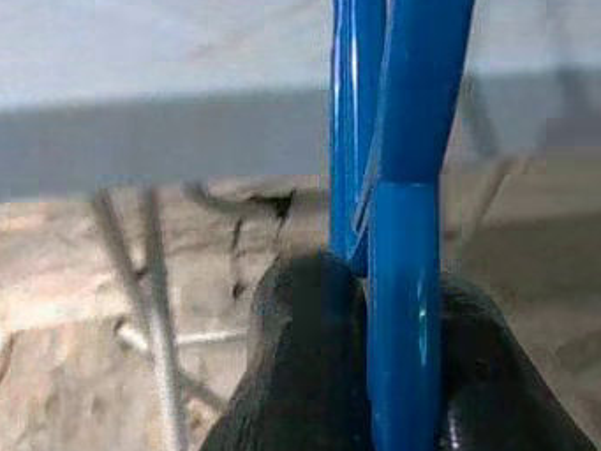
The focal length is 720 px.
What's the z-distance of the spot at (74, 425) from the camera in centimetres? Number only.
107.8
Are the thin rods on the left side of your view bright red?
No, they're a pale grey or whitish colour.
Find the distance between the blue bars at (395, 101) and the camera. Report lengths in centimetres. Number only.
6.5
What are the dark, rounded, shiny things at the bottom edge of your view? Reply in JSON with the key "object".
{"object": "gripper fingers"}
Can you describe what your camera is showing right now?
Glossy blue strips hang down in front of two dark, rounded gripper fingers, with a pale horizontal surface, some thin light-coloured rods and a mottled tan surface blurred behind them.
Camera-to-spot at (571, 120) range in centimetres? Number only.
29.5
